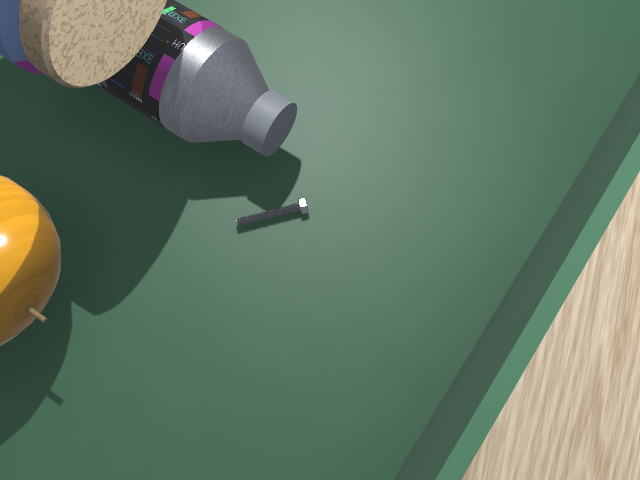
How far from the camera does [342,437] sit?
1.107 ft

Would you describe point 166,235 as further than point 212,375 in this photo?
Yes

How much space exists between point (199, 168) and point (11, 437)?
0.160 metres

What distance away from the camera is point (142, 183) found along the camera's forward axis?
383mm

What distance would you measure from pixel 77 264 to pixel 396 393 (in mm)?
172

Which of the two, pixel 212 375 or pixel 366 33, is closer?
pixel 212 375

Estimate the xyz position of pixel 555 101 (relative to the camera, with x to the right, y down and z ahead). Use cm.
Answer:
(12.8, -7.5, 39.4)

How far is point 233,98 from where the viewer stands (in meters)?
0.346

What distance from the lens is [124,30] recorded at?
318 mm

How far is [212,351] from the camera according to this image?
0.352 metres

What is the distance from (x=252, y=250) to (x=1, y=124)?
0.519 ft

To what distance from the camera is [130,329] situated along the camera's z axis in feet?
1.170

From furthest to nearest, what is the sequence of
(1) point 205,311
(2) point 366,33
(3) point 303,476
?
(2) point 366,33
(1) point 205,311
(3) point 303,476

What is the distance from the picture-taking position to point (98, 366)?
35.1cm

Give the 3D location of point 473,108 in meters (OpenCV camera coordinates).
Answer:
(0.083, -0.071, 0.394)

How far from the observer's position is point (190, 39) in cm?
34.4

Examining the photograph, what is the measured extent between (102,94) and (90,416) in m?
0.175

